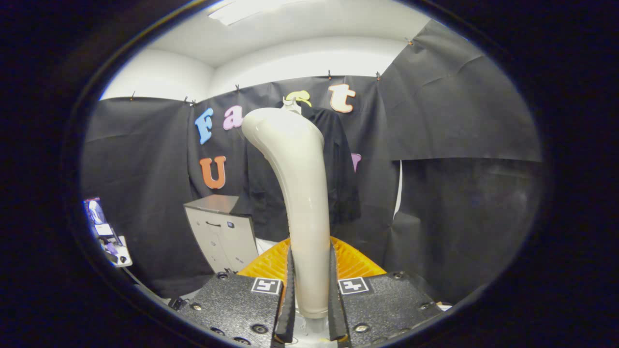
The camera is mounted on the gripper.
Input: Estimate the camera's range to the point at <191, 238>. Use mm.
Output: Around 942mm.
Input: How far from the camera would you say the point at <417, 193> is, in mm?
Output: Around 775mm.
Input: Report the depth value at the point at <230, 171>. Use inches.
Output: Around 43.3in.
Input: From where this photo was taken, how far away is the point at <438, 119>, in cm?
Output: Around 44.3cm.
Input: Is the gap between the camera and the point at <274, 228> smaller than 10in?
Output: No.
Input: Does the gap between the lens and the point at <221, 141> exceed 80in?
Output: No.
